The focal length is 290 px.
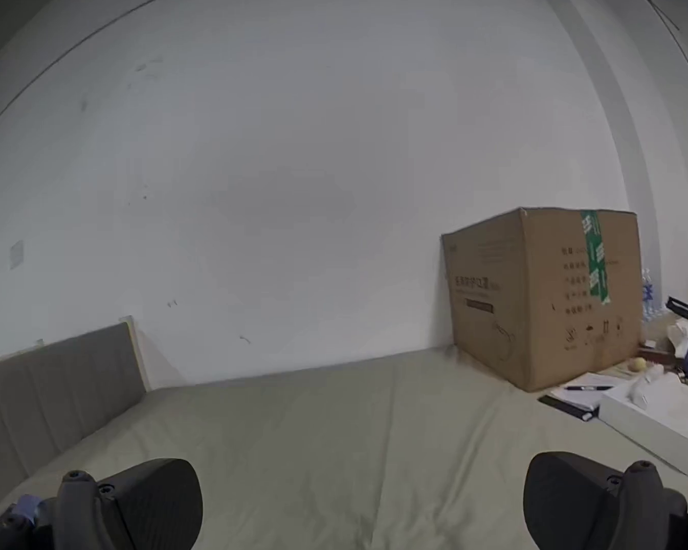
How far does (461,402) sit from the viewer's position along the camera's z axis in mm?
670

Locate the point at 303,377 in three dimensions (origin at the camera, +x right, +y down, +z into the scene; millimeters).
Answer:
(-163, 400, 1090)

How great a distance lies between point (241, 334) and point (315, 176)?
0.761 meters

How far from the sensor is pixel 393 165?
4.096ft

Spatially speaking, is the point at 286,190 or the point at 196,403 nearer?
the point at 196,403

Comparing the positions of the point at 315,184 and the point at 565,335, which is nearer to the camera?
the point at 565,335

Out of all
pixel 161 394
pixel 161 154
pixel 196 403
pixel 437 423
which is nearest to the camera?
pixel 437 423

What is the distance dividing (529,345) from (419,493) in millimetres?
490

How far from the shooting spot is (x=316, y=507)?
0.375 metres

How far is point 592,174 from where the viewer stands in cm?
124.8

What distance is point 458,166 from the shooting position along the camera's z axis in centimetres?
125.2

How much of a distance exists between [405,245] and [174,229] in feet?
3.471

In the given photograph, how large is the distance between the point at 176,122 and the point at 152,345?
3.687 ft

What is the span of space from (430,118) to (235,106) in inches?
36.59

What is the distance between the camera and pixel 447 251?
1205 millimetres

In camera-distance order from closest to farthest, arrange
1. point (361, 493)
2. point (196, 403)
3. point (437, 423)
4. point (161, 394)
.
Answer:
1. point (361, 493)
2. point (437, 423)
3. point (196, 403)
4. point (161, 394)

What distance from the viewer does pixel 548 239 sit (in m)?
0.635

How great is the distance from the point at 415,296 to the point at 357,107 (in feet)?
3.027

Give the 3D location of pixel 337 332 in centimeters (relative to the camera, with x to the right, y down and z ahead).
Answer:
(-3.0, 24.6, 123.4)

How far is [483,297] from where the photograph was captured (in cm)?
90.4

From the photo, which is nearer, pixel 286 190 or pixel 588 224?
pixel 588 224

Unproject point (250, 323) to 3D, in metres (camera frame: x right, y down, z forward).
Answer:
(-0.410, 0.203, 1.225)

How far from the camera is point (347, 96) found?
1.246 m
